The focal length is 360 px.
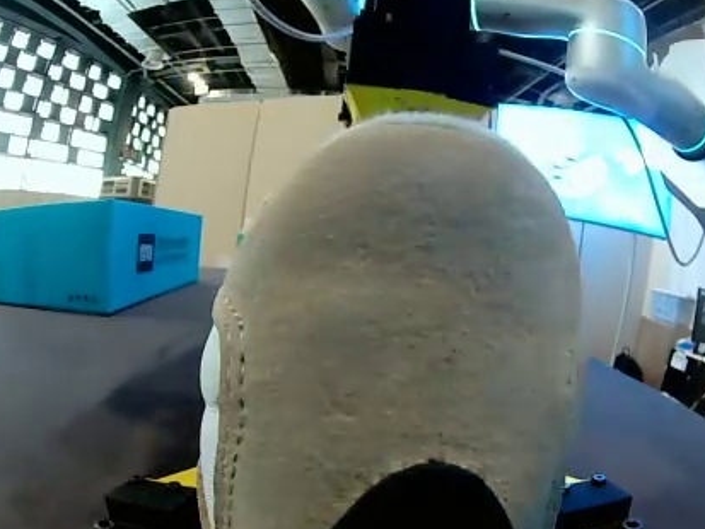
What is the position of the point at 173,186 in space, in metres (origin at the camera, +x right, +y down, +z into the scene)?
(-1.354, -0.633, 2.476)

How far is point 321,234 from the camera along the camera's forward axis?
6.5 centimetres

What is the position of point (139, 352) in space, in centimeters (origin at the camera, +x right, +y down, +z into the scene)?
(-18.8, 6.9, 26.9)

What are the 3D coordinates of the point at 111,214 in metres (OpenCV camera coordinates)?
(-0.285, -0.072, 0.360)

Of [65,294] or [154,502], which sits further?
[65,294]

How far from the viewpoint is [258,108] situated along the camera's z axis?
239.5 cm

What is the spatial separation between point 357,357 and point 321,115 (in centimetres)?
251.5

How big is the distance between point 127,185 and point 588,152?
432.7 cm

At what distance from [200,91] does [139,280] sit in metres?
6.587

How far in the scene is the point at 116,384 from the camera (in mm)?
202

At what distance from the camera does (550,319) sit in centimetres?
6.4

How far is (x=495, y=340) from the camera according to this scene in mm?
61

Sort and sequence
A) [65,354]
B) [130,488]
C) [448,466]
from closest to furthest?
[448,466], [130,488], [65,354]

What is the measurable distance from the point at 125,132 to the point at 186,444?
271.59 inches

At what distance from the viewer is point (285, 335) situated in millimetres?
62

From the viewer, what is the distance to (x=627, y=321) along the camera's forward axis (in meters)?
2.201

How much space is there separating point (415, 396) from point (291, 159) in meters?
2.479

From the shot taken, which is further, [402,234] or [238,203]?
[238,203]

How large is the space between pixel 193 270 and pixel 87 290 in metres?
0.328

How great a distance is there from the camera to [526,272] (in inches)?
2.53

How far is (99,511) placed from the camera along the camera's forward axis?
0.295ft

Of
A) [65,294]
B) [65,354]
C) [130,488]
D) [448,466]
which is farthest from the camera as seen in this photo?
[65,294]

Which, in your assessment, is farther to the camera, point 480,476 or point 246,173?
point 246,173
